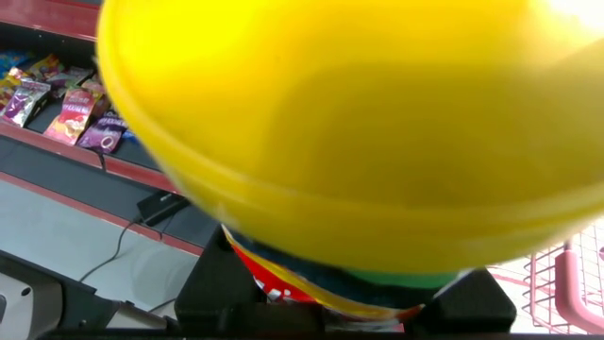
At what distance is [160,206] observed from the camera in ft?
3.59

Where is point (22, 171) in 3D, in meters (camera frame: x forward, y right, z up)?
(1.329, -1.179, 0.000)

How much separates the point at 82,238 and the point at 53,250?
0.11 meters

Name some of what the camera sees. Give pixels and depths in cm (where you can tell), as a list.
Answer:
- pink cart [577, 282]: 35.3 cm
- yellow lid [349, 123]

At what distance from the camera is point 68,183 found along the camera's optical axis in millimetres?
1283

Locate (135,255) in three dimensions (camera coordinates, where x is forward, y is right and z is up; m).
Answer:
(1.174, -0.617, -0.318)

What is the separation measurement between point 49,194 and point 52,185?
37mm

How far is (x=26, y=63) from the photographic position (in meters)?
0.99

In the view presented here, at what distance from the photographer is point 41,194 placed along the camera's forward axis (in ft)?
4.31

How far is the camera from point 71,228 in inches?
49.11

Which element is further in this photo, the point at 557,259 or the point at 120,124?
the point at 120,124

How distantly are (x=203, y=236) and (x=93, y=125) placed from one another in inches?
18.68

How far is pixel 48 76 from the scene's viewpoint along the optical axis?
3.117 feet

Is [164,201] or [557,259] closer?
[557,259]

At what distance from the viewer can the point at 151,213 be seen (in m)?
1.09

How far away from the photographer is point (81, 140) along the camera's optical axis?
0.80m

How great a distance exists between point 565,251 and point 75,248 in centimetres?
146.8

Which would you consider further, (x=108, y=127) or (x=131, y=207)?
(x=131, y=207)
